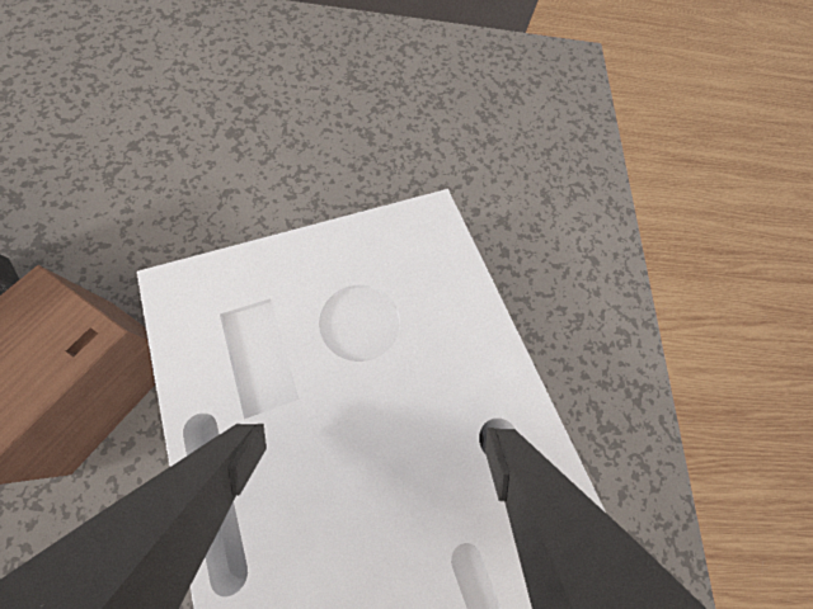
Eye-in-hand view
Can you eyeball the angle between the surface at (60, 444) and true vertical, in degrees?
0°
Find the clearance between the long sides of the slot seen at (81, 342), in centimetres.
0.4 centimeters
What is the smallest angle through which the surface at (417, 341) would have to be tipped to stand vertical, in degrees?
90°
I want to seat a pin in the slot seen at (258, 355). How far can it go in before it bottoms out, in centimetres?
0.4 centimeters
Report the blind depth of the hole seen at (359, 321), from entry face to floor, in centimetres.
0.3 centimeters
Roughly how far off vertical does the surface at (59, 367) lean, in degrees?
90°
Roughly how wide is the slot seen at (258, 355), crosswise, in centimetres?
1.9 centimeters
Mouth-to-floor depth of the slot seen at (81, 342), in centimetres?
0.4 centimeters
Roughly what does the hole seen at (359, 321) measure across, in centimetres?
3.1 centimeters
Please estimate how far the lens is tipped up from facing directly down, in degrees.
21°
